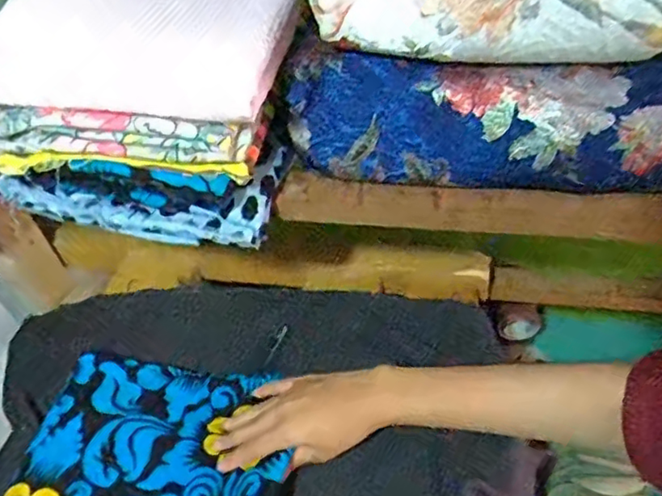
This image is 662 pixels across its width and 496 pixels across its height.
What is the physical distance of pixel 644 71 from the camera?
1.241ft

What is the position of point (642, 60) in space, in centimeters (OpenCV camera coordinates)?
(20.1, -12.2, 38.0)

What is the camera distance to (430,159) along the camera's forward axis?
0.42 m

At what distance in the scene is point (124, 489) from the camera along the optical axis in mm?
528

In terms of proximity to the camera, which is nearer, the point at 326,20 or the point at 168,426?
the point at 326,20

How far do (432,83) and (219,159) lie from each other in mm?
154

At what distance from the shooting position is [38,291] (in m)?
0.76

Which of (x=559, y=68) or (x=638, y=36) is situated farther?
(x=559, y=68)

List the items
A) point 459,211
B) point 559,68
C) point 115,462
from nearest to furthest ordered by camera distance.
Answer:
point 559,68, point 459,211, point 115,462

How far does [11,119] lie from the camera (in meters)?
0.43

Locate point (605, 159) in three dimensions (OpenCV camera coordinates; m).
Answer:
(0.184, -0.059, 0.393)

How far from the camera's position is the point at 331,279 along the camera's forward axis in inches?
27.75

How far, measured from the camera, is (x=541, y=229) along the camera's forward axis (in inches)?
16.95

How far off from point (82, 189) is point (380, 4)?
9.88 inches

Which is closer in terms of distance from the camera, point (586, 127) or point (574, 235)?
point (586, 127)

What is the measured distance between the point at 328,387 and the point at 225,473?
123 mm

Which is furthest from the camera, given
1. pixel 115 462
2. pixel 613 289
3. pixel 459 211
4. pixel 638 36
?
pixel 613 289

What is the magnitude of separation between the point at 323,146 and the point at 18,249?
1.619 ft

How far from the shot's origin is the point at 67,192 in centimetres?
45.0

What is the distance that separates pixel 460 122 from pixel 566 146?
72 millimetres

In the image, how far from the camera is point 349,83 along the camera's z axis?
0.42 m

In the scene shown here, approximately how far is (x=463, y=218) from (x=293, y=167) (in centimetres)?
14.2

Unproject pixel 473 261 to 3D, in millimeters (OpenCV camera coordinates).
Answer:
(159, 15, 659)
